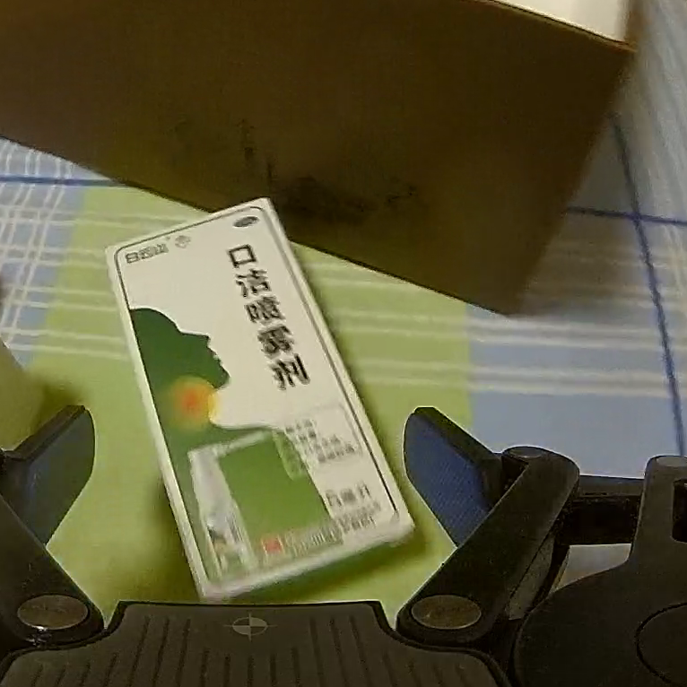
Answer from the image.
With the gripper opened to 3 centimetres, will the carton fit between the fingers?

nope

